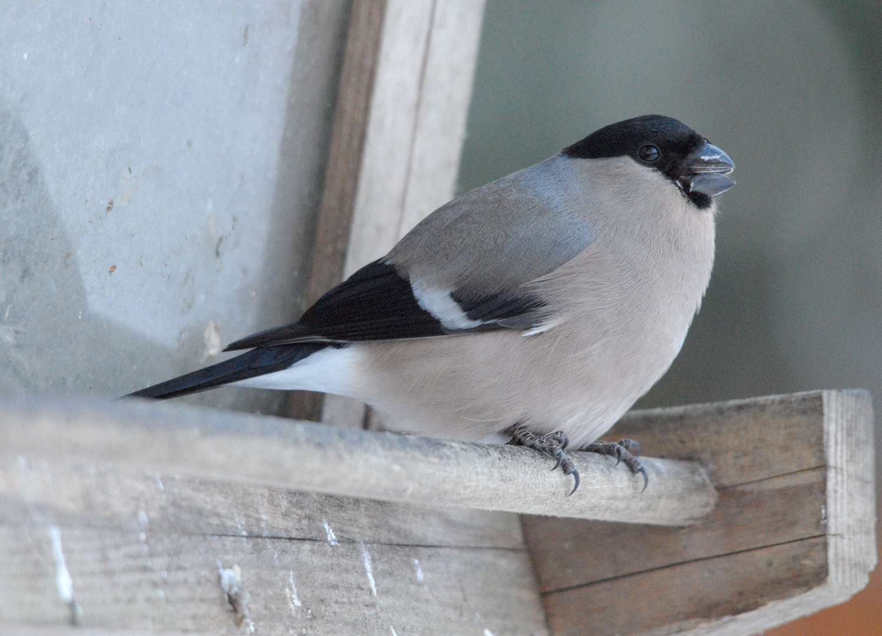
[request] Is the spot at pixel (412, 272) more than 0.2 m from where the picture was taken? Write 1 for yes and 0 for no.
[reply] 1
[request] The weathered wooden plank at (678, 545) is how far from the camera?
[reply] 0.310 m
[request] distance the spot at pixel (92, 280) and the weathered wooden plank at (678, 545)
[reply] 0.143 m
[request] Does the spot at pixel (92, 280) sit beyond the 0.4 m mark from the camera? Write 1 for yes and 0 for no.
[reply] 0
[request] 0.41 m — is the spot at pixel (609, 222) closer than that to the camera? Write 1 for yes and 0 for no.
[reply] 1
[request] Find the depth of the spot at pixel (643, 189).
[reply] 0.328 m
